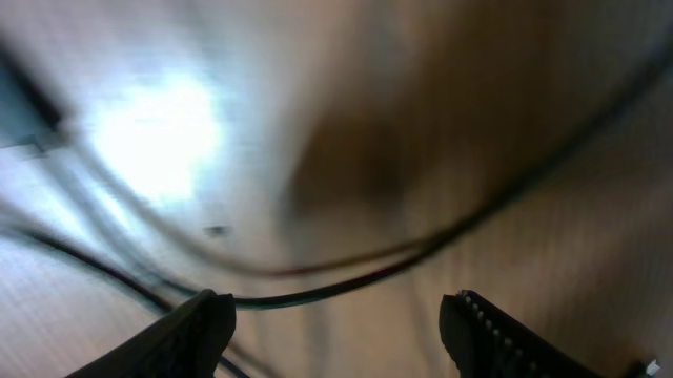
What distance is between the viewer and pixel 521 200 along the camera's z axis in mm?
132

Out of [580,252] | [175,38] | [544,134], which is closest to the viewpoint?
[175,38]

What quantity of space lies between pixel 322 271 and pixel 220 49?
89 millimetres

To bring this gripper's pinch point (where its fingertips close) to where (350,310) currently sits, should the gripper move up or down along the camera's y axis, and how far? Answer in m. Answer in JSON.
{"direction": "down", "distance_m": 0.019}

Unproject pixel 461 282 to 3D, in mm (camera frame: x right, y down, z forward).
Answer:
(53, 40, 147)

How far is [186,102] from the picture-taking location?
109 mm

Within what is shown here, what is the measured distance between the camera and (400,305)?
0.149 m

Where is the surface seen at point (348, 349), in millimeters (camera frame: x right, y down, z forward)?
(4, 74, 158)

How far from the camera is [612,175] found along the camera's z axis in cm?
13.1

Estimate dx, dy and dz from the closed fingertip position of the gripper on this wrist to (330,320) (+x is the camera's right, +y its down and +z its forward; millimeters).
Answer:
(-3, 24, 55)

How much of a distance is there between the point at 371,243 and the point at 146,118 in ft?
0.299

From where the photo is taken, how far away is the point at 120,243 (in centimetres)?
12.8

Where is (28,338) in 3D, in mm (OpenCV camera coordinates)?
(-132, 63, 144)

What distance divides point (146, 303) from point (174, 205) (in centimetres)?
4.9

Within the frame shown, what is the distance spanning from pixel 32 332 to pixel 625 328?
27.1 centimetres

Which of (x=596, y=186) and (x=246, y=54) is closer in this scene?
(x=246, y=54)

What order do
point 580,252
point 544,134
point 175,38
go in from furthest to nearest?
point 580,252 → point 544,134 → point 175,38

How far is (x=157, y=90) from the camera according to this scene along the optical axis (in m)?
0.107

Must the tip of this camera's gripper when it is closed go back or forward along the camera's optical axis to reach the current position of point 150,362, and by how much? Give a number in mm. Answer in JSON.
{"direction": "back", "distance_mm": 34}

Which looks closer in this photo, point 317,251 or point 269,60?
point 269,60

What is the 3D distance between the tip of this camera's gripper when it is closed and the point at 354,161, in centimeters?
5.1

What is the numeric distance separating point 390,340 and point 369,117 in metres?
0.105

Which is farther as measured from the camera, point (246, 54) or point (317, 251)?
point (317, 251)

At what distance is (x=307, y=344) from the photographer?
15.6cm

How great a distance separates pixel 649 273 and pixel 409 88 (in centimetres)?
14.2

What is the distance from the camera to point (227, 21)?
10.1cm

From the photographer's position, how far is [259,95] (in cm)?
11.0
